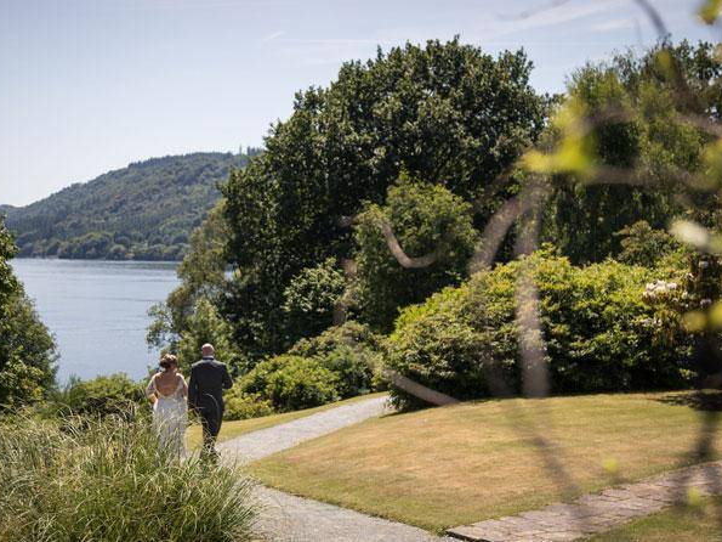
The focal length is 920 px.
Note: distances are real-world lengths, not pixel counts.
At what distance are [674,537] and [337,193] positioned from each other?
94.0ft

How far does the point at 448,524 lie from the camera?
28.9ft

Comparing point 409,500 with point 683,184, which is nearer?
point 683,184

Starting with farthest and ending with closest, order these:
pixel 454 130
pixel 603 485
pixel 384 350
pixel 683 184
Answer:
pixel 454 130
pixel 384 350
pixel 603 485
pixel 683 184

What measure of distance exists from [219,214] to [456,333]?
117 ft

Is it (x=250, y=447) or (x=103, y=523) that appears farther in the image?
(x=250, y=447)

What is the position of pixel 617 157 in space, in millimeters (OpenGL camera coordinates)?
(7377, 3272, -26766)

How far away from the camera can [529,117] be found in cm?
3579

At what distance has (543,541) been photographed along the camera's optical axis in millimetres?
7821

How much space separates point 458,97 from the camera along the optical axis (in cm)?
3526

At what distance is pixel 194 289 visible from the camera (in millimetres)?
53156

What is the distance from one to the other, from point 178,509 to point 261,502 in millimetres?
1117

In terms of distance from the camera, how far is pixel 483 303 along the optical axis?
18330 millimetres

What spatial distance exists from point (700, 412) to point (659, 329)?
1793mm

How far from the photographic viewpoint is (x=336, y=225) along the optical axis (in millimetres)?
36706

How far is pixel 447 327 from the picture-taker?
1831 centimetres

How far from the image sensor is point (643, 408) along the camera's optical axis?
46.2 feet

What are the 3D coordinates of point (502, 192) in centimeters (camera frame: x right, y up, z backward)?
(524, 289, -3417)

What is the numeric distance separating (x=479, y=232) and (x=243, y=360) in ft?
36.7

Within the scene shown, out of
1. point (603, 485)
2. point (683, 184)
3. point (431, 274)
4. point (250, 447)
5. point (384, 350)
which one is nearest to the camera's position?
point (683, 184)

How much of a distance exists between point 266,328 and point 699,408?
24246 millimetres

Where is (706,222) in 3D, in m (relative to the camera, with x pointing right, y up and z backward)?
(4.74, 0.66, -12.76)

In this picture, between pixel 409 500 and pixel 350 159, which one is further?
pixel 350 159
